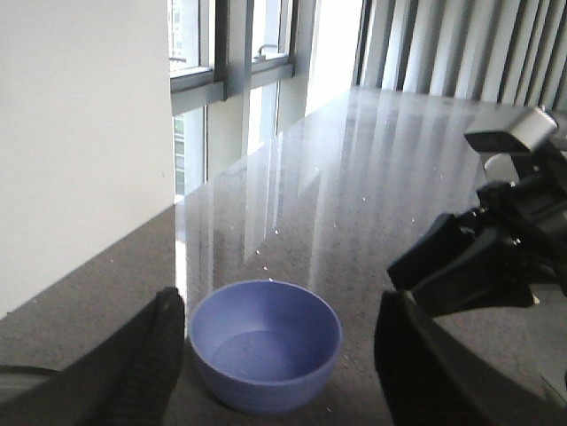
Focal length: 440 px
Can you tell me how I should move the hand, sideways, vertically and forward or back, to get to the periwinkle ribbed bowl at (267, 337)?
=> 1.4 cm to the left; 24.5 cm down; 30.2 cm forward
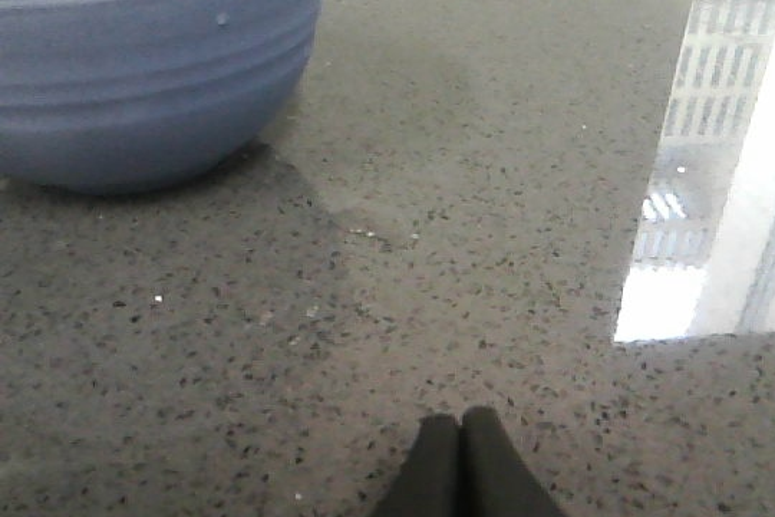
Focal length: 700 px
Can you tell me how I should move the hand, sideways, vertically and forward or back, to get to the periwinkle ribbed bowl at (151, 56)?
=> 7.6 cm to the left; 5.9 cm up; 8.4 cm forward
